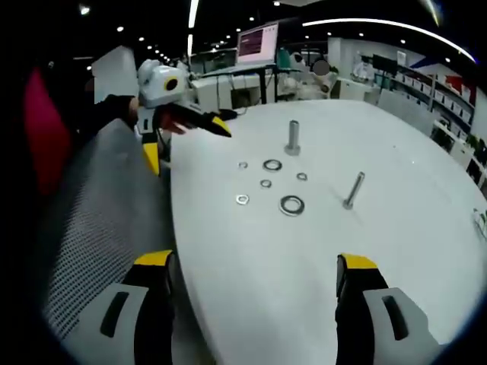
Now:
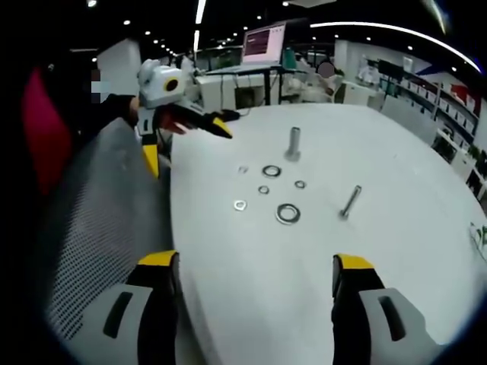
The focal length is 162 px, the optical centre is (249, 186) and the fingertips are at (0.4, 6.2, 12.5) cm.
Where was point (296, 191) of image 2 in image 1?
[299, 183]
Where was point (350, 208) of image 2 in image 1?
[354, 197]
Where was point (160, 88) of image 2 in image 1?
[160, 88]
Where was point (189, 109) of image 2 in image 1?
[189, 109]
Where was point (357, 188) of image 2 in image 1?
[360, 175]
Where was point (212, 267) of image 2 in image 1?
[214, 264]
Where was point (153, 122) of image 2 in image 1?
[153, 122]
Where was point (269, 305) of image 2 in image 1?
[272, 303]
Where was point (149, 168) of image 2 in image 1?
[149, 166]
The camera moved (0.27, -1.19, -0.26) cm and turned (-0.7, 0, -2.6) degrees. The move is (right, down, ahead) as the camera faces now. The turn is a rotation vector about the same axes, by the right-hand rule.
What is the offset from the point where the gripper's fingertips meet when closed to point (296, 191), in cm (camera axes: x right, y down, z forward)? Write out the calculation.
In image 1: (299, 183)
Lens distortion: small
Corrected for the turn = (299, 183) rotated by (0.7, 0, 2.6) degrees = (299, 183)
Shift in y = 183 - 191 = -8 px, too small to triangulate
Depth by eye ≈ 25.7 cm
Right of the camera ≈ 7.8 cm
Down from the camera ≈ 1.0 cm
From the fingertips = (right, down, depth) - fingertips = (7.8, 1.0, 25.7) - (0.4, 6.2, 12.5) = (7.4, -5.2, 13.2) cm
If I closed now, would that point be between the fingertips? no
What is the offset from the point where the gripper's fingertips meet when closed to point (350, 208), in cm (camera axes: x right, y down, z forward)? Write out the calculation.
In image 1: (354, 197)
Lens distortion: too large to triangulate
Depth by eye ≈ 19.9 cm
Right of the camera ≈ 14.5 cm
Down from the camera ≈ 3.3 cm
From the fingertips = (right, down, depth) - fingertips = (14.5, 3.3, 19.9) - (0.4, 6.2, 12.5) = (14.1, -2.9, 7.4) cm
If I closed now, would that point be between the fingertips? no
